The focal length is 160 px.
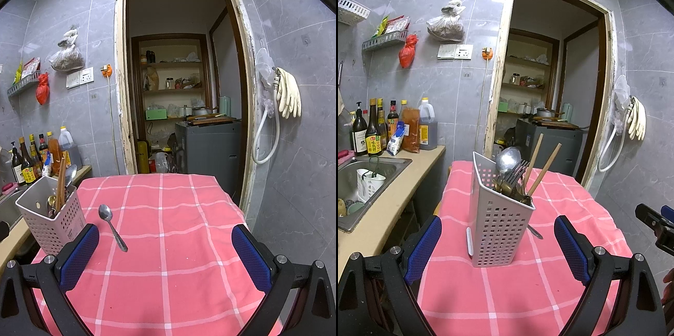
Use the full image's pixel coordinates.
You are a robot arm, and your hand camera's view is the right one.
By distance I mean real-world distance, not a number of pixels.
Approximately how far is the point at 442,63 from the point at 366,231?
76.0cm

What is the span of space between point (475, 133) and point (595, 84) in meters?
1.131

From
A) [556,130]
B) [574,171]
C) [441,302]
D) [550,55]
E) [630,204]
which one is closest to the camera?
[441,302]

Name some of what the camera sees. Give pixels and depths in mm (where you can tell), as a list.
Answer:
- white plastic caddy (499, 222): 190 mm
- steel sink (352, 181)
- loose spoon (535, 232): 332 mm
- big spoon (508, 159): 274 mm
- worktop (516, 294): 186 mm

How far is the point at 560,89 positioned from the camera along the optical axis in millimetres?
1734

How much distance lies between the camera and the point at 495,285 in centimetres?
19.7

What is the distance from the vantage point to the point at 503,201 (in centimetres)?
17.6

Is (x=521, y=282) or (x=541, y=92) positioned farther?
(x=541, y=92)

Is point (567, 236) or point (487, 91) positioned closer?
point (567, 236)

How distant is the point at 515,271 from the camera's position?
0.757 ft

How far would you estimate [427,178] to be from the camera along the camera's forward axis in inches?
32.80

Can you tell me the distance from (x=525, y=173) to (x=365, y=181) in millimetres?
575

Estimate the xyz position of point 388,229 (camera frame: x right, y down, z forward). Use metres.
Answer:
(-0.242, 0.127, 0.245)

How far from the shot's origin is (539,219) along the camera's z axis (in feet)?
1.228

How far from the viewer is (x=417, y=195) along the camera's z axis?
85.8 centimetres

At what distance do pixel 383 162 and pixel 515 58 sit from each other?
1.934 meters

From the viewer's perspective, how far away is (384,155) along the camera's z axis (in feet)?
1.861

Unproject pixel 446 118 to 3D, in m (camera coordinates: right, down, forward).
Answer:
(-0.294, -0.251, 0.730)
